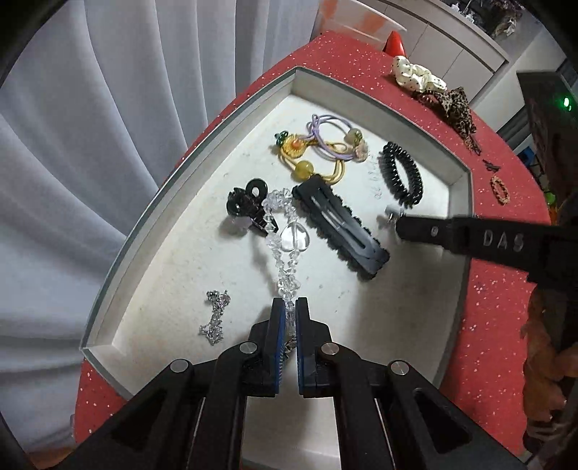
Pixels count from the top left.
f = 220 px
Of the spot at column 345, row 132 and the spot at column 225, row 288, is the latter farther from the camera? No
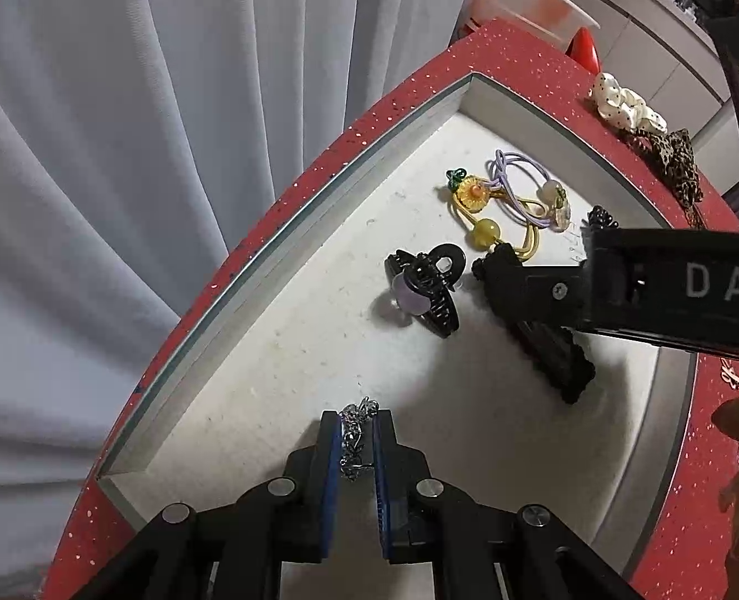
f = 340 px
Of the black scalloped snap clip located at column 563, row 362 and the spot at column 231, row 233, is the latter farther from the camera? Yes
